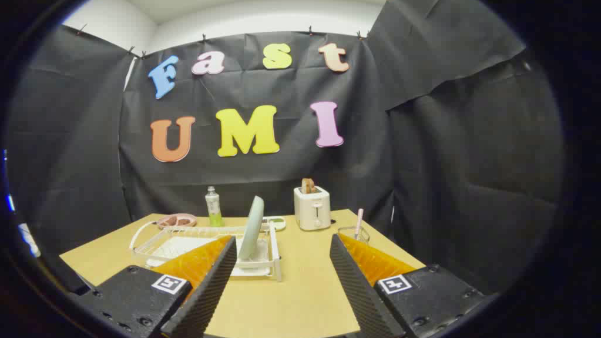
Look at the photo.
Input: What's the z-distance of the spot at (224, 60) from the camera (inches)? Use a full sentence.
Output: The spot at (224, 60) sits 39.8 in from the camera.
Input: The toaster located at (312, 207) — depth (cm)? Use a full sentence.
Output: The toaster located at (312, 207) sits 76.1 cm from the camera.
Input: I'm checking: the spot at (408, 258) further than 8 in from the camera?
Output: Yes
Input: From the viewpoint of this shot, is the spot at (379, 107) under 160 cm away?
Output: Yes
